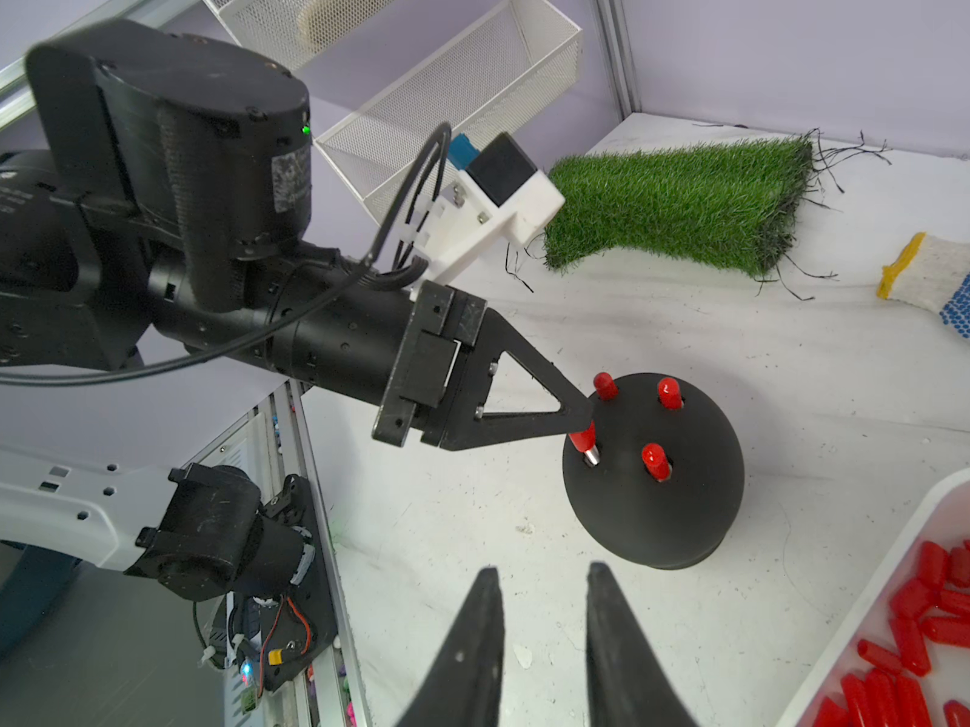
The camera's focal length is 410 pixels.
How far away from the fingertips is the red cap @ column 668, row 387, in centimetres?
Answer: 16.2 cm
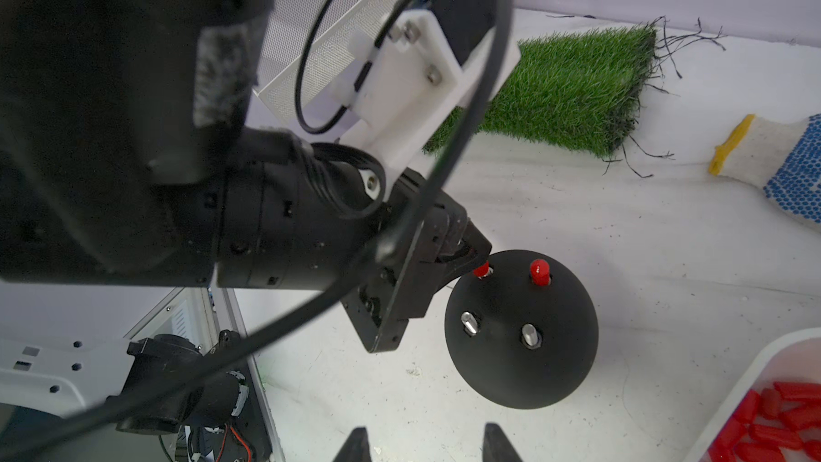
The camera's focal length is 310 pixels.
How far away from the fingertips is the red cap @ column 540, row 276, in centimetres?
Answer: 13.8 cm
